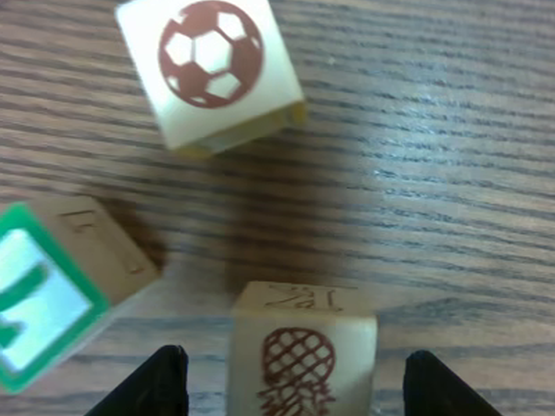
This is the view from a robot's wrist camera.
To grasp the soccer-ball cube seen at (210,43), the gripper must open about 20 millimeters.
